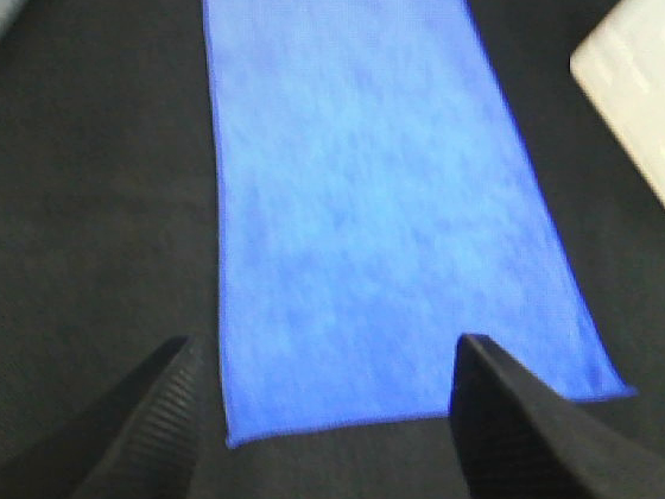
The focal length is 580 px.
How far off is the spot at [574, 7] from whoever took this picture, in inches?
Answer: approximately 32.4 inches
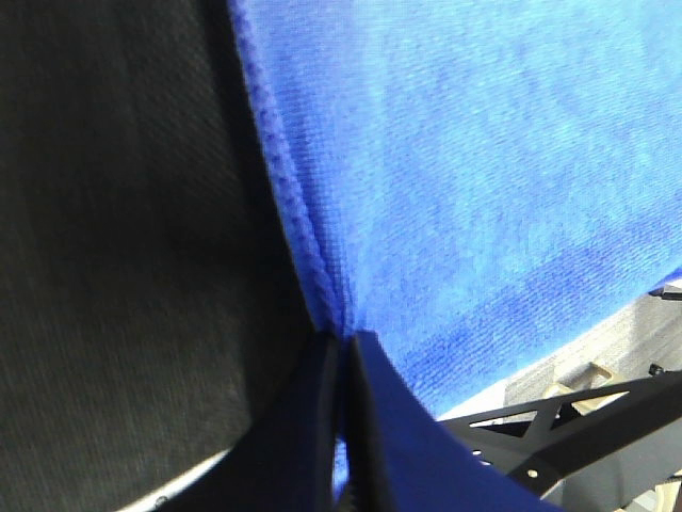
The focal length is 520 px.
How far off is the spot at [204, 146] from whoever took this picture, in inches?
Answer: approximately 4.7 inches
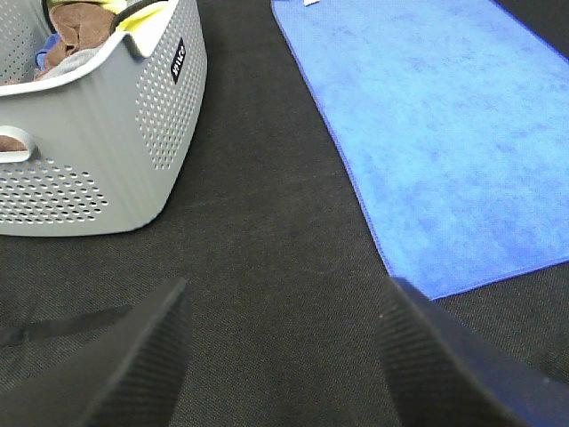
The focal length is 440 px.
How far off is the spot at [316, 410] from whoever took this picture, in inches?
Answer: approximately 12.8 inches
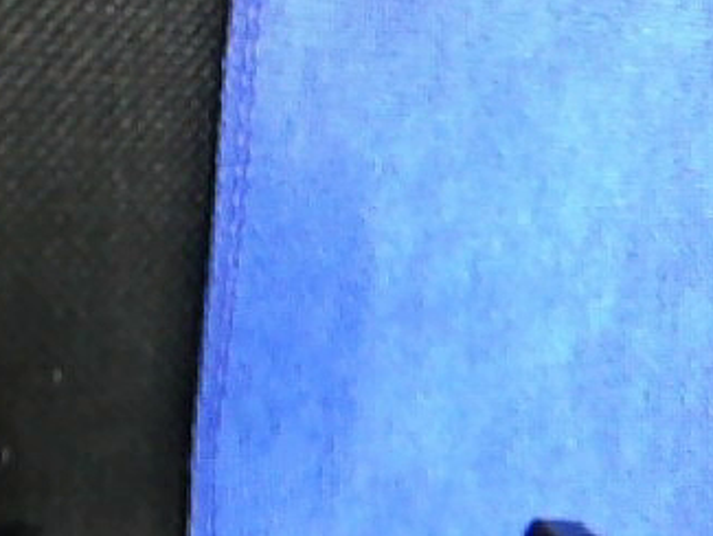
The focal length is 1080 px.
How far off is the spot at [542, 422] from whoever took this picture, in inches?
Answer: approximately 7.4 inches
